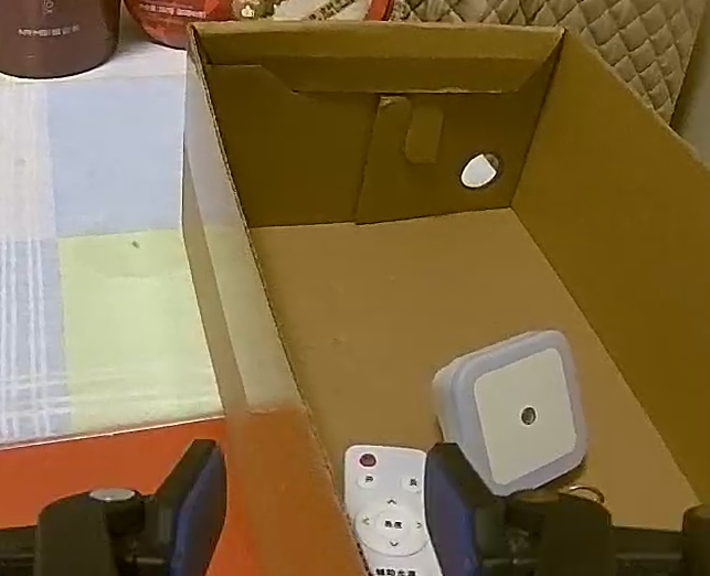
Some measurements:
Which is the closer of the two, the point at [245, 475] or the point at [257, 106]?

It's the point at [245, 475].

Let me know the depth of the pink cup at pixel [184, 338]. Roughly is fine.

I can't spot any pink cup.

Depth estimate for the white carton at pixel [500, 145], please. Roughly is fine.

I can't see the white carton here.

